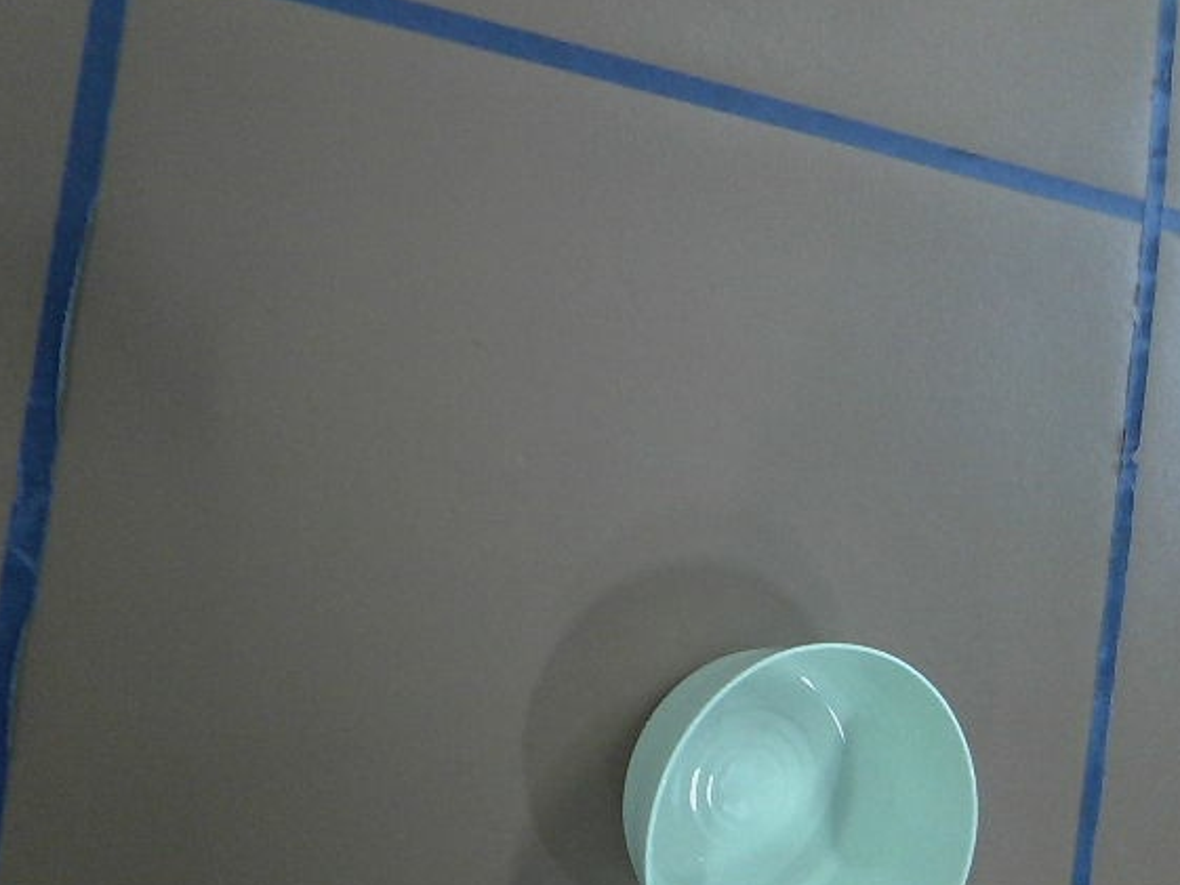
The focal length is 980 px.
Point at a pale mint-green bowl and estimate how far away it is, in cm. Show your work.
Pixel: (800, 780)
Edges: (625, 795), (974, 795)
Apparent size = 974 - 625 = 349 px
Real size ≈ 11.9 cm
Depth = focal length · real size / apparent size = 980 · 11.9 / 349 = 33.4 cm
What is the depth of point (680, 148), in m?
0.34
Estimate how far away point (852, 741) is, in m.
0.35
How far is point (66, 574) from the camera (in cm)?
27.6
